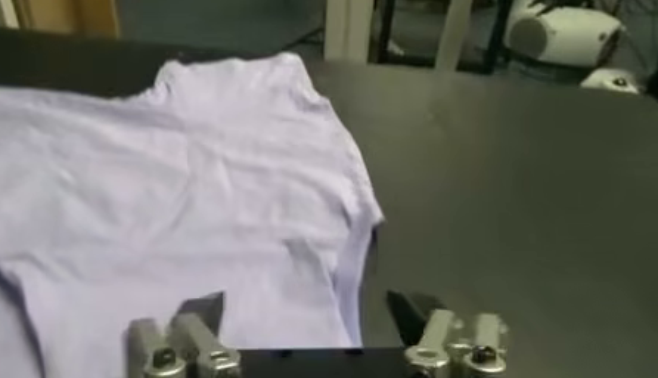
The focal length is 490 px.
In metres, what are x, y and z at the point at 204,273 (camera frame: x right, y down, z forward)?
(-0.078, 0.053, 0.299)

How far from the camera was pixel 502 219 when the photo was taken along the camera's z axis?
14.60 inches

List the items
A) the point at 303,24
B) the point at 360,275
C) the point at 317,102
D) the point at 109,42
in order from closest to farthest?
the point at 360,275 < the point at 317,102 < the point at 109,42 < the point at 303,24

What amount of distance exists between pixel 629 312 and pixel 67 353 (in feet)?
1.076

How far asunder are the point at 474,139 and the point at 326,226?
0.187 metres

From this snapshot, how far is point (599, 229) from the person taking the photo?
1.216 ft

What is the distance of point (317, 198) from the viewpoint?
14.36 inches

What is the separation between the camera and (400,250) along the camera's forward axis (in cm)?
33.6

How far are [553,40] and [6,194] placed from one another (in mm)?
2632

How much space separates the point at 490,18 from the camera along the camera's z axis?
3.153 meters

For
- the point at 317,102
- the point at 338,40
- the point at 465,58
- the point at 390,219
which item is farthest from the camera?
the point at 465,58

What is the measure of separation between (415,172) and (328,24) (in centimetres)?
92.2

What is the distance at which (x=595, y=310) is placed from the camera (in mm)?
311

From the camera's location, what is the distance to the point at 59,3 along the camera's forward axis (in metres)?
2.098

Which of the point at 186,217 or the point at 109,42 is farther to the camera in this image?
the point at 109,42

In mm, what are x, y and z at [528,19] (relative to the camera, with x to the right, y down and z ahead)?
(982, -835, 2486)

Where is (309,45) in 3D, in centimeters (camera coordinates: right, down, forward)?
(-10.9, -75.8, 256.2)

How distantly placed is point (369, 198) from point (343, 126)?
10.4cm

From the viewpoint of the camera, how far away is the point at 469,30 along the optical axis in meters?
2.956

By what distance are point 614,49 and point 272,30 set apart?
72.65 inches

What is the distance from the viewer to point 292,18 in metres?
2.992

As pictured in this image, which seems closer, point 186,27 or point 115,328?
point 115,328
